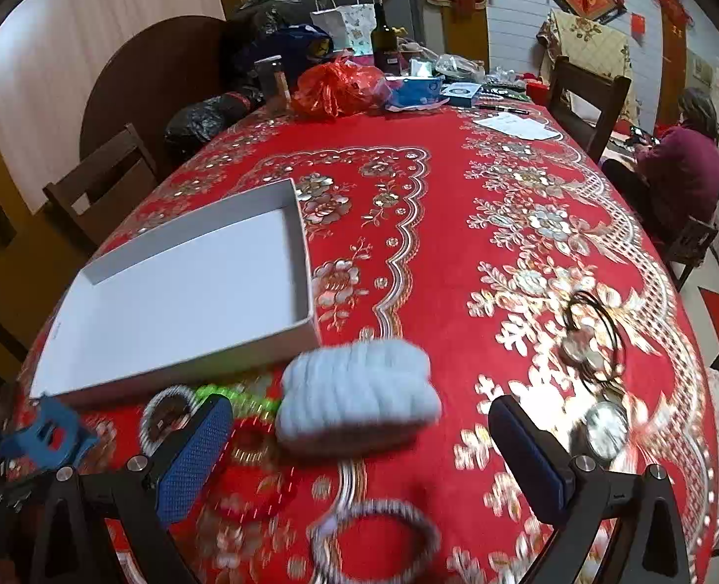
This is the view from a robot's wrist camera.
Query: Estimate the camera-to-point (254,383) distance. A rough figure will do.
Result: 8 inches
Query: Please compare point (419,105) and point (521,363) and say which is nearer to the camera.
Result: point (521,363)
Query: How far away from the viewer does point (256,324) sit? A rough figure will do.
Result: 9 inches
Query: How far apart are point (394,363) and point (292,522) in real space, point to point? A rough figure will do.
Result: 4 inches
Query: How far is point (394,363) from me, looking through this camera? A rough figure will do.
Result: 6 inches
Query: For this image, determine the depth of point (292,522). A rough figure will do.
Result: 5 inches
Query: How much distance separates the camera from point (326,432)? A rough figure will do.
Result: 5 inches
